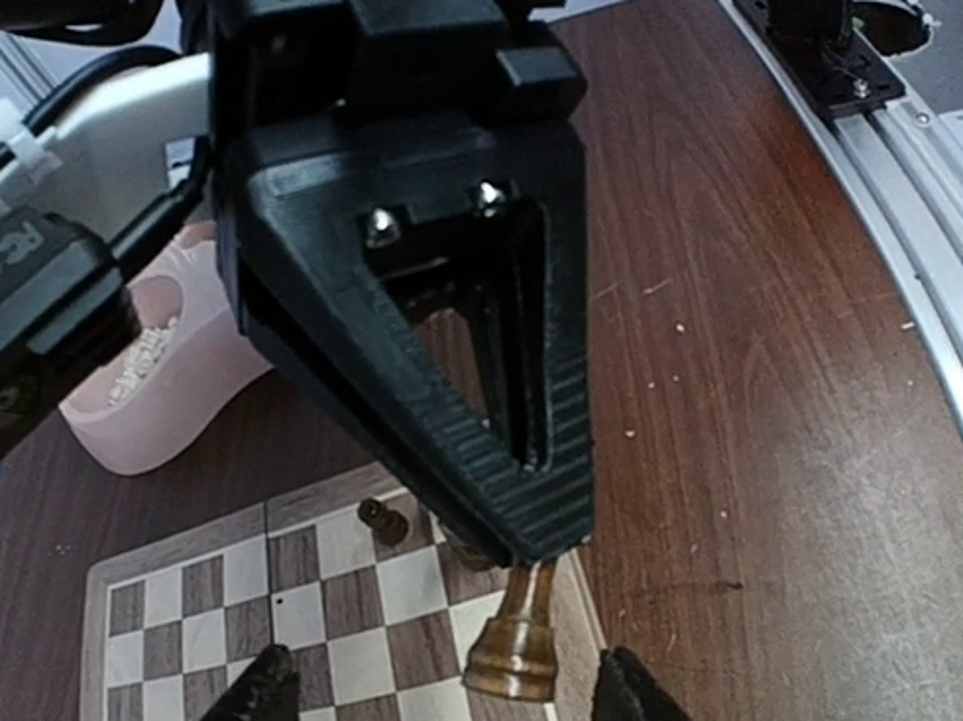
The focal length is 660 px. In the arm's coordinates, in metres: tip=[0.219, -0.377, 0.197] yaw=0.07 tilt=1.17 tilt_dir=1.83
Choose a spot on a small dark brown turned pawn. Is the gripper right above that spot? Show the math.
Small dark brown turned pawn: at (511, 663)
Spot straight below the gripper: (489, 697)
Gap right in the image ≈ 0.004 m
Gap up in the image ≈ 0.006 m
Image right, in the arm's axes = (cos(yaw), sin(yaw)) = (cos(0.07), sin(0.07)) = (0.998, 0.070)
Image up, in the arm's axes = (-sin(yaw), cos(yaw)) = (-0.070, 0.998)
Move = gap right · image right + gap up · image up = 0.004 · (0.998, 0.070) + 0.006 · (-0.070, 0.998) = (0.004, 0.006) m
Target = tip + move = (0.219, -0.377) + (0.004, 0.006) = (0.223, -0.371) m
Distance to move = √(0.004² + 0.006²) = 0.007 m
Lined up (within 0.02 m)? 0.007 < 0.02, so yes
